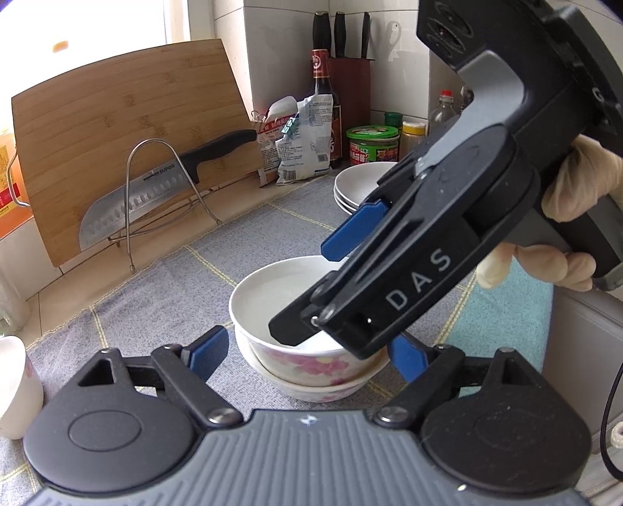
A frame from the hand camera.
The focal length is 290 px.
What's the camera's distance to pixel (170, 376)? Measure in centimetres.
I'd estimate 7.7 centimetres.
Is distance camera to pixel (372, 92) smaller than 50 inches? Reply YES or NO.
YES
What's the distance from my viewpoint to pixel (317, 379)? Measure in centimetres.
14.0 centimetres.
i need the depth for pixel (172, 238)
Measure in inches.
Depth: 15.1 inches.
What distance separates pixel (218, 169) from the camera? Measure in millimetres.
Estimated at 393 millimetres.
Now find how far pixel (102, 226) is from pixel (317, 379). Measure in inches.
About 12.5 inches.
